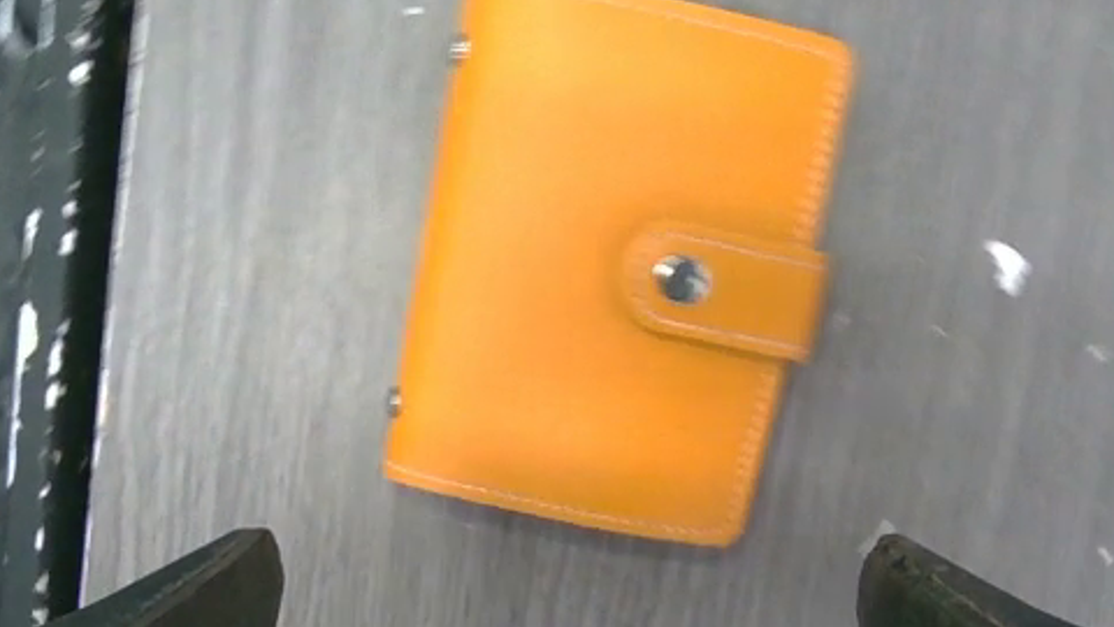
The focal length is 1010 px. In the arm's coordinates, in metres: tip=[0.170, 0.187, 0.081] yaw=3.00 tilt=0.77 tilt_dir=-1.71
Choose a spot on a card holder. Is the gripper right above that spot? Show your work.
Card holder: pixel (616, 305)
Where the gripper would land: (562, 496)
Gap right in the picture ≈ 0.010 m
Gap up in the picture ≈ 0.039 m
Picture right, in the arm's axes = (cos(yaw), sin(yaw)) = (cos(3.00), sin(3.00)) = (-0.990, 0.141)
Picture up, in the arm's axes = (-sin(yaw), cos(yaw)) = (-0.141, -0.990)
Move = gap right × picture right + gap up × picture up = 0.010 × (-0.990, 0.141) + 0.039 × (-0.141, -0.990) = (-0.015, -0.037) m
Goal = tip + move = (0.170, 0.187) + (-0.015, -0.037) = (0.155, 0.150) m
Distance to move = √((-0.015)² + (-0.037)²) = 0.040 m
Lined up (within 0.02 m)? 0.040 ≥ 0.02, so no
